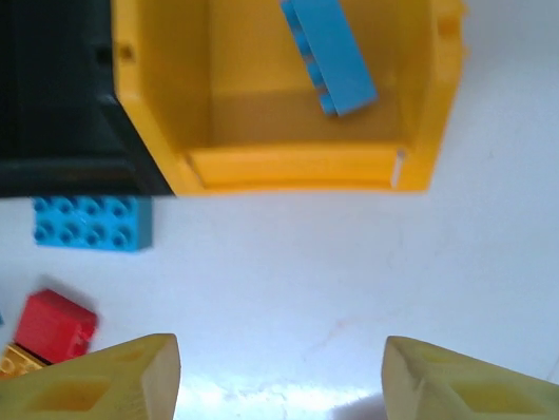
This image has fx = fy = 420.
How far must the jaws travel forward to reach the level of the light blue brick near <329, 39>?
13.0 cm or so.

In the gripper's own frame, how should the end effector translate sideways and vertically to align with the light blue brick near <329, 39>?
Move the gripper 2.1 cm to the right and 5.6 cm up.

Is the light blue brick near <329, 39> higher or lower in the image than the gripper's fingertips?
The light blue brick near <329, 39> is higher in the image.

